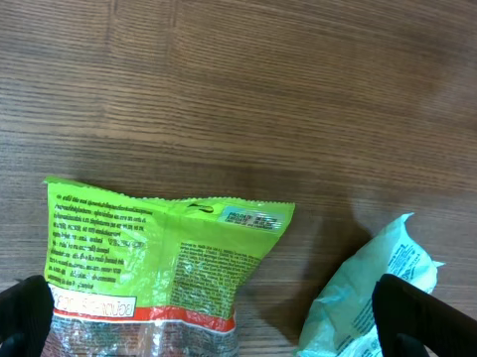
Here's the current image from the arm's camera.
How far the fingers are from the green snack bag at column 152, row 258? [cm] 9.1
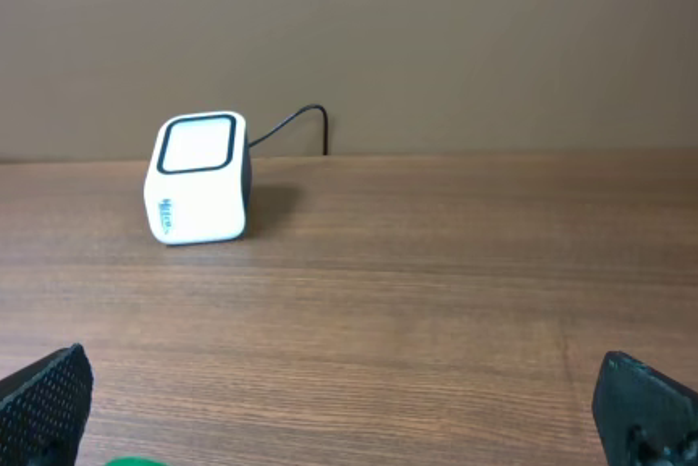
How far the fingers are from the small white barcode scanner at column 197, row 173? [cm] 40.3
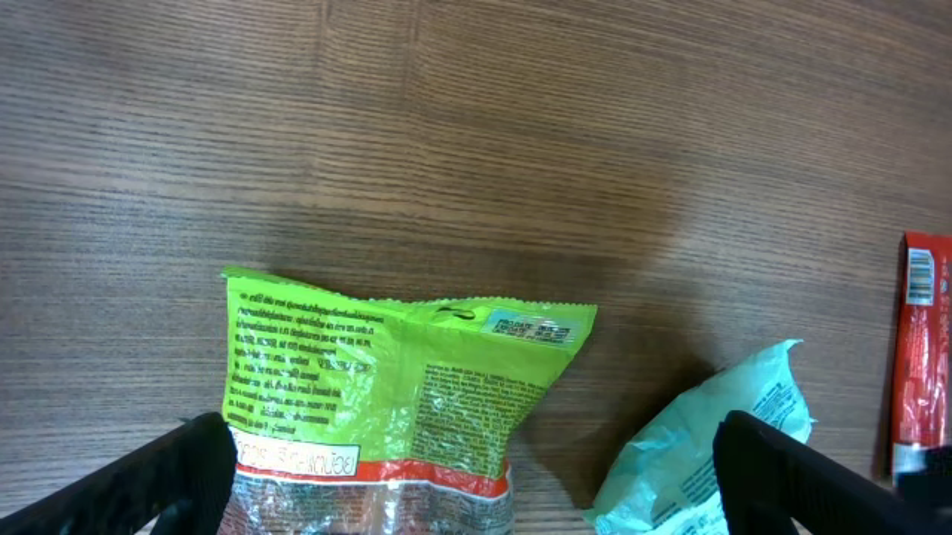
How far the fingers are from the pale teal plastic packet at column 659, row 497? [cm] 15.9
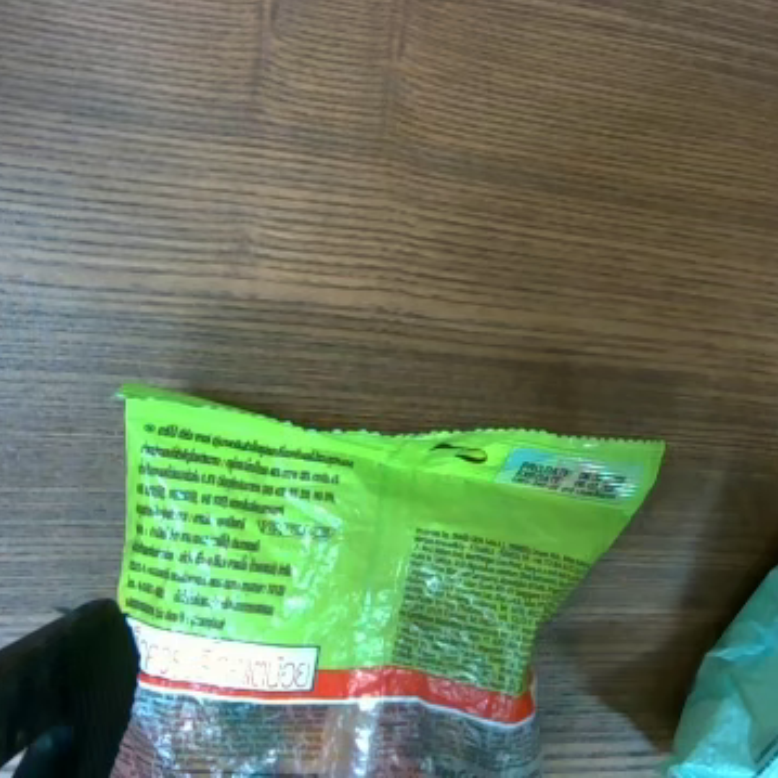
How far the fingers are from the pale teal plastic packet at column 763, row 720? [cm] 16.1
